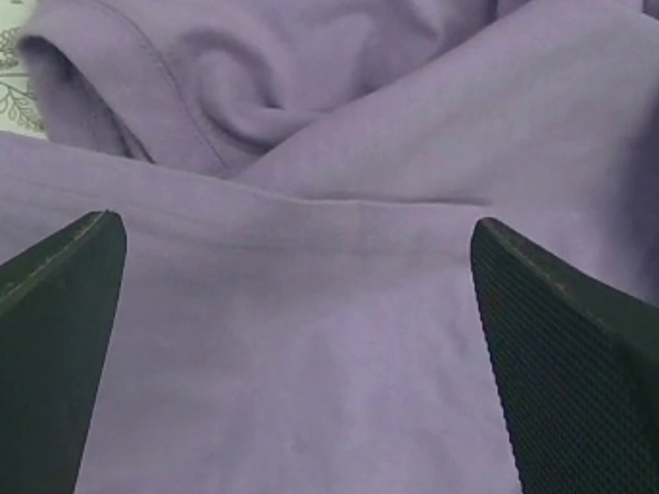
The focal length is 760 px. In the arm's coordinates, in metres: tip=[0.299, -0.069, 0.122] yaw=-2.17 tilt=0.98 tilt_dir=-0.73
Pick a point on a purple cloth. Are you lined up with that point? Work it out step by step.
Purple cloth: at (348, 54)
Going straight down, the gripper lands at: (237, 226)
Offset right in the image ≈ 0.038 m
Offset up in the image ≈ 0.060 m
Image right, in the arm's axes = (cos(yaw), sin(yaw)) = (cos(-2.17), sin(-2.17)) = (-0.564, -0.826)
Image up, in the arm's axes = (-sin(yaw), cos(yaw)) = (0.826, -0.564)
Move = offset right × image right + offset up × image up = 0.038 × (-0.564, -0.826) + 0.060 × (0.826, -0.564) = (0.028, -0.065) m
New position = tip + move = (0.299, -0.069) + (0.028, -0.065) = (0.327, -0.134) m
Distance to move = √(0.028² + (-0.065)²) = 0.071 m
Lined up (within 0.02 m)? 0.071 ≥ 0.02, so no
